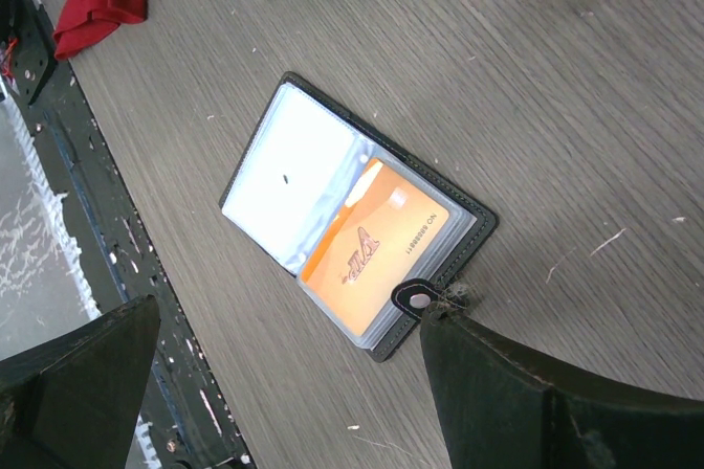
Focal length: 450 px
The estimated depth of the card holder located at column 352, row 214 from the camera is 252 millimeters.
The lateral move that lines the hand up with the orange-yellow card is 52 millimeters to the right.
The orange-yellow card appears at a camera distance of 238 millimeters.
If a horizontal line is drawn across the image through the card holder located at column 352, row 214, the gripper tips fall below it.
